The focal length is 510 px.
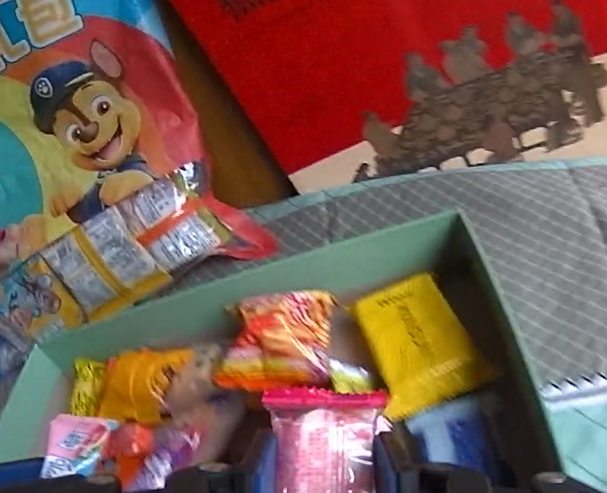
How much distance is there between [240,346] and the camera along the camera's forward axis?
31.8cm

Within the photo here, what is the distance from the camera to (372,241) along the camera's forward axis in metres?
0.36

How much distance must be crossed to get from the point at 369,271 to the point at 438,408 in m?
0.13

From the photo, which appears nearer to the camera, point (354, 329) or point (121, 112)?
point (354, 329)

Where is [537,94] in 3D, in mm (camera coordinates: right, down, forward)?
(216, -150, 439)

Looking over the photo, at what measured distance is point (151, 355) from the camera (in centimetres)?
37.9

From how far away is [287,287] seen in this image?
38.4 cm

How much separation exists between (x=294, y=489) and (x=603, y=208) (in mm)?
363

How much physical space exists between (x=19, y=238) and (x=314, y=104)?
31.9 centimetres

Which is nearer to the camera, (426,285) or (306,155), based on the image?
(426,285)

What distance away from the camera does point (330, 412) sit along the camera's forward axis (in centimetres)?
14.1

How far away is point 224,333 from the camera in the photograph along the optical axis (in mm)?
408

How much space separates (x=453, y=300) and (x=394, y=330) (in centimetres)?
5.7

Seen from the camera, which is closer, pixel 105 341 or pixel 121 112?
pixel 105 341

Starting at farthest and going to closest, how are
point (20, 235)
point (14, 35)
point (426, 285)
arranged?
point (20, 235)
point (14, 35)
point (426, 285)

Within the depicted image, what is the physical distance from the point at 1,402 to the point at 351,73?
49.6cm

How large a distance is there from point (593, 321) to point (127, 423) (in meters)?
0.34

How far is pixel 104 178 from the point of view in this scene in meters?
0.47

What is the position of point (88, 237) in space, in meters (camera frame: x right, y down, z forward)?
(-0.207, -0.013, 0.472)

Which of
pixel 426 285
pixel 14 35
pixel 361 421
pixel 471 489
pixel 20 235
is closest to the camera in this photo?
pixel 471 489

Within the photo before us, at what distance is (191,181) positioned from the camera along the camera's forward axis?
0.48 metres

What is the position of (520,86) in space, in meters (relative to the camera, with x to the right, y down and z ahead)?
(0.197, -0.154, 0.436)

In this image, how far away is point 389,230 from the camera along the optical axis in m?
0.36
